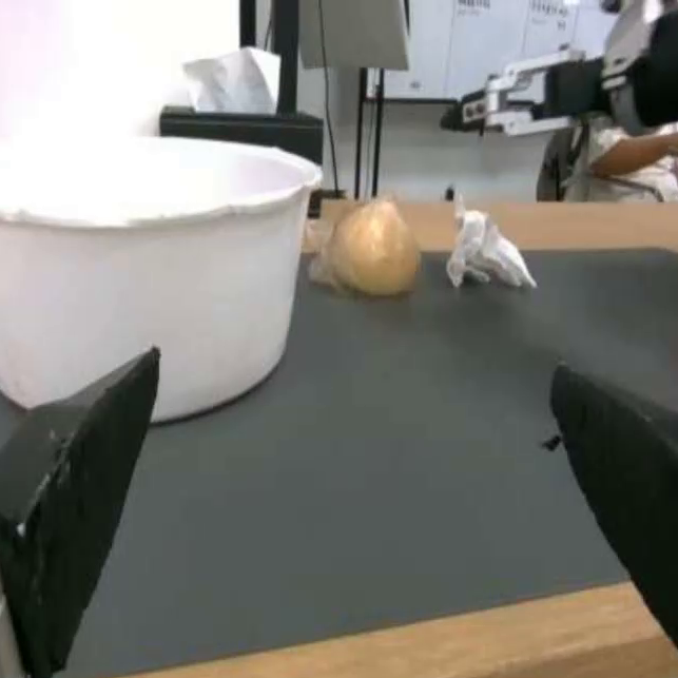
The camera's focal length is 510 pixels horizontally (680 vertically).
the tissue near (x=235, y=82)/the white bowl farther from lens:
The tissue.
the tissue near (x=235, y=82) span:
11.9 cm.
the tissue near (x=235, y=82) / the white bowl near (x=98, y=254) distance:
47.6 cm.
